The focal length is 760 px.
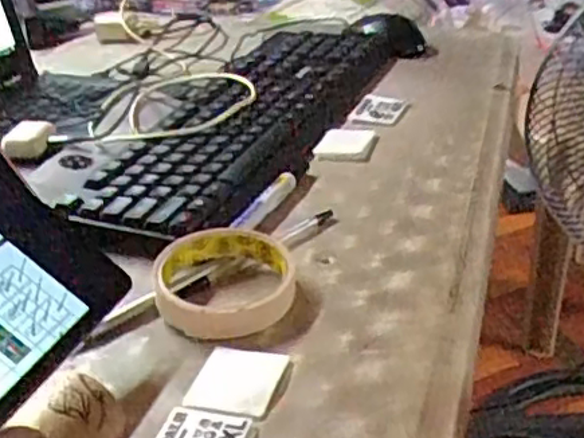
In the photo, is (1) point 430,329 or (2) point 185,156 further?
(2) point 185,156

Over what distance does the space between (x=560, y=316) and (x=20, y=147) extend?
1.317 metres

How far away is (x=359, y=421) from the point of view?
365mm

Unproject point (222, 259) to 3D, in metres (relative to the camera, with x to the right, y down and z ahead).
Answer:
(-0.047, 0.028, 0.509)

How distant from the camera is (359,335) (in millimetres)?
430

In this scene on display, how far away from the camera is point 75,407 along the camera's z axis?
0.330 metres

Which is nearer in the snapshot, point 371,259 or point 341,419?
point 341,419

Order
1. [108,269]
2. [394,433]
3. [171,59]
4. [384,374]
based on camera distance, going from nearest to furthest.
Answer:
1. [394,433]
2. [384,374]
3. [108,269]
4. [171,59]

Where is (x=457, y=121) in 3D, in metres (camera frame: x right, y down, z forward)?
(0.154, -0.091, 0.714)

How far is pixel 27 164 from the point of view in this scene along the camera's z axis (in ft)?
2.159

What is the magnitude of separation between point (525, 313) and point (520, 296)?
39 mm

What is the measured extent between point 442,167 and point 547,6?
7.611 ft

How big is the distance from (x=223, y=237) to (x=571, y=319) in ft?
4.506

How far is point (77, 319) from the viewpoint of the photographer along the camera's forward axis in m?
0.387

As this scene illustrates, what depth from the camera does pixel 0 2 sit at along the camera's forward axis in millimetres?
865

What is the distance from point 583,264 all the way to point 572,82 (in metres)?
0.960

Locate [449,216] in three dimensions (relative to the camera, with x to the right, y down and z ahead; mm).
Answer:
(112, -1, 546)

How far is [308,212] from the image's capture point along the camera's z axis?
56.8cm

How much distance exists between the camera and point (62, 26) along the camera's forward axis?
3.406 feet

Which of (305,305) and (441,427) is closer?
(441,427)

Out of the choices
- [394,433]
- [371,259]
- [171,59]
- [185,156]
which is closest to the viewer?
[394,433]

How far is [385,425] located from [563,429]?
111.6cm

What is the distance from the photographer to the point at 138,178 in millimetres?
591
